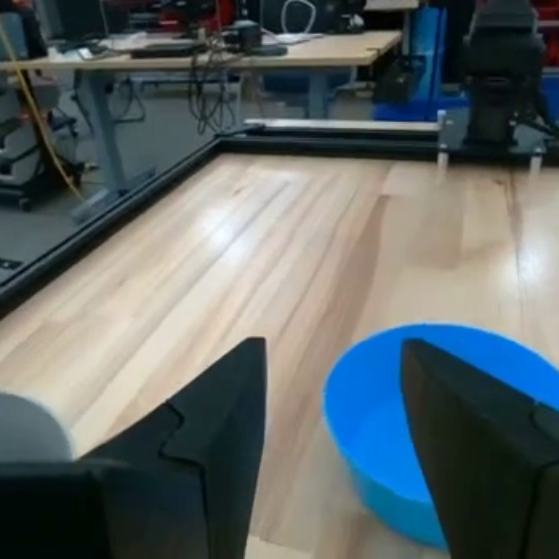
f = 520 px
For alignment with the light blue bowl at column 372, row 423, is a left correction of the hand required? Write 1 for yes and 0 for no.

0

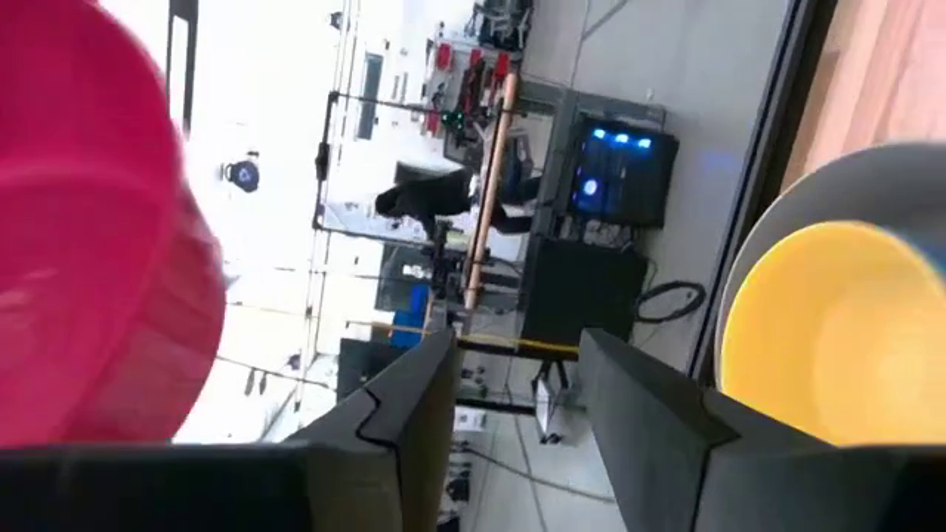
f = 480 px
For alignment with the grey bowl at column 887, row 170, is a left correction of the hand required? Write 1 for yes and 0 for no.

0

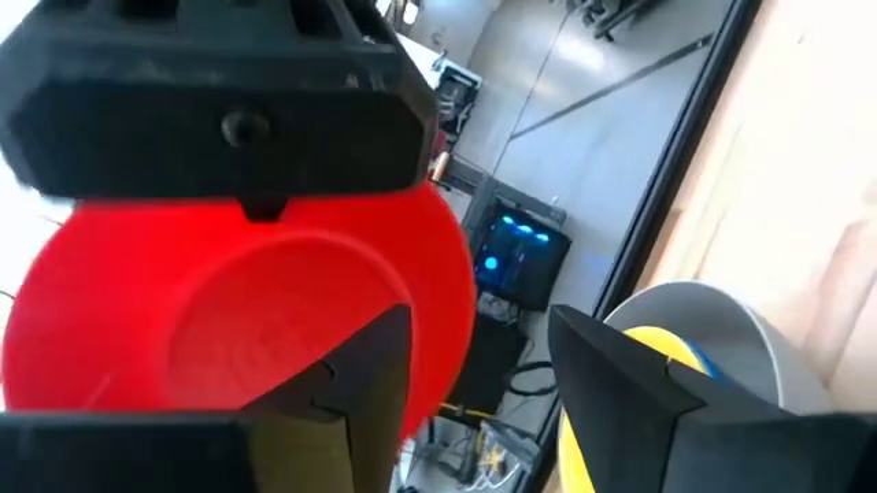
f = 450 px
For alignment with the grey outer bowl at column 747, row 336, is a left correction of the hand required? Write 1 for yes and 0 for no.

0

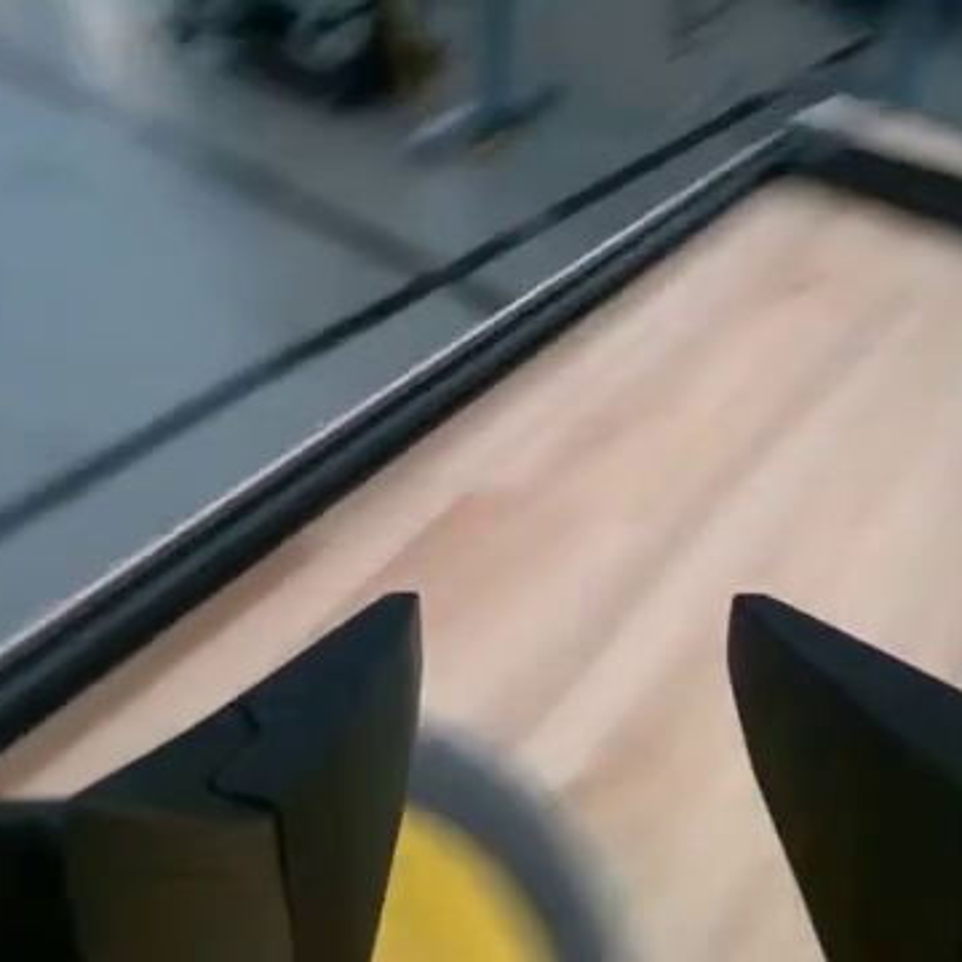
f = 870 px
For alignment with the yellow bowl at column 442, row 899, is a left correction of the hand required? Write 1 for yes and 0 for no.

1

